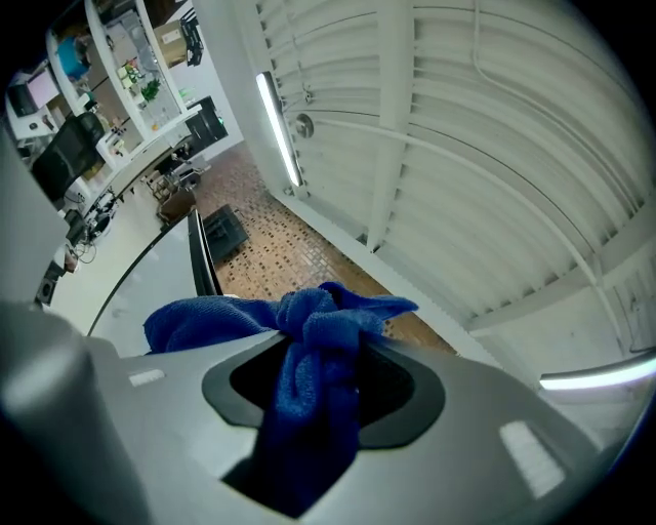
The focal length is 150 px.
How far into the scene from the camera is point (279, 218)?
93.19 inches

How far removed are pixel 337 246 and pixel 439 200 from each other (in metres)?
1.211

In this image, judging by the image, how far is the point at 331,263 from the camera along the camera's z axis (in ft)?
6.065

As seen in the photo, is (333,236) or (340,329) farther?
(333,236)

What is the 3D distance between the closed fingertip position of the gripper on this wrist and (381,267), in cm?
171.7

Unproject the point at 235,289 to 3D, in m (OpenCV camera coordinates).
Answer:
(-1.163, 0.424, 1.861)

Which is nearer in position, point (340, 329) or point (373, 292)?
point (340, 329)

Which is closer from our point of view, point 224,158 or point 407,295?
point 407,295

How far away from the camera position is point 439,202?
1.029 metres

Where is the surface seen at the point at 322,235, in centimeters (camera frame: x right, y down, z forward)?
(-2.2, -29.8, 207.2)

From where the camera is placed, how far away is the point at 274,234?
87.62 inches

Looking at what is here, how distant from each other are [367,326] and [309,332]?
3.8cm

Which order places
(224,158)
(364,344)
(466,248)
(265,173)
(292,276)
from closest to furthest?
(364,344)
(466,248)
(292,276)
(265,173)
(224,158)

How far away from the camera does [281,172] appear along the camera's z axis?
8.524ft

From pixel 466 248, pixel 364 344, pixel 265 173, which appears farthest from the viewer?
pixel 265 173

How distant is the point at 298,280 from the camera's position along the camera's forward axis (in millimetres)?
1802

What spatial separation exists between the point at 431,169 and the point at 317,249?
4.853ft

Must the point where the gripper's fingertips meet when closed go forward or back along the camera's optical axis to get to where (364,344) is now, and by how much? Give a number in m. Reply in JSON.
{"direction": "back", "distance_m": 0.022}

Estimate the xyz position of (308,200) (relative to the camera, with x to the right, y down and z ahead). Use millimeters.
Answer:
(-259, -929, 2442)

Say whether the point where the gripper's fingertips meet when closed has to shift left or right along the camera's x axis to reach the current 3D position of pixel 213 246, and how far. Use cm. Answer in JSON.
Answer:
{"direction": "left", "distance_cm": 172.6}

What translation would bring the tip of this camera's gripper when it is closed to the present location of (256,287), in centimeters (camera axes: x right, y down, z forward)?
(-83.1, 32.4, 172.9)

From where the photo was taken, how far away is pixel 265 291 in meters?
1.790

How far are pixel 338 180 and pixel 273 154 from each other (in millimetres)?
1461

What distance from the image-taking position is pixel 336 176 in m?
1.707

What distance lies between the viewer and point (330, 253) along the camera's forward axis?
191.8cm

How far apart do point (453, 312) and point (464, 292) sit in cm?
23.8

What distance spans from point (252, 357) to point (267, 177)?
312.8cm
